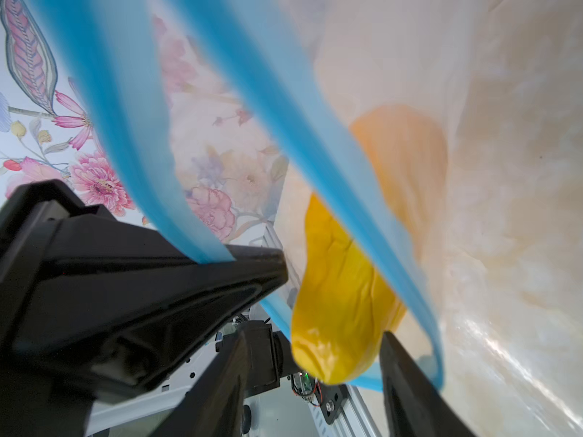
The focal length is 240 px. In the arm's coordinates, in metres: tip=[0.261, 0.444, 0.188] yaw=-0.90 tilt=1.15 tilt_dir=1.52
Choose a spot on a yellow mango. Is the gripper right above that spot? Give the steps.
Yellow mango: at (343, 352)
Spot straight below the gripper: (320, 348)
Gap right in the image ~ 0.006 m
Gap up in the image ~ 0.000 m
Image right, in the arm's axes = (cos(yaw), sin(yaw)) = (cos(-0.90), sin(-0.90)) = (0.622, -0.783)
Image up, in the arm's axes = (-sin(yaw), cos(yaw)) = (0.783, 0.622)
Move = gap right * image right + gap up * image up = 0.006 * (0.622, -0.783) + 0.000 * (0.783, 0.622) = (0.004, -0.005) m
Target = tip + move = (0.261, 0.444) + (0.004, -0.005) = (0.265, 0.439) m
Length of the move = sqrt(0.004**2 + (-0.005)**2) = 0.006 m
Lined up (within 0.02 m)? 0.006 < 0.02, so yes
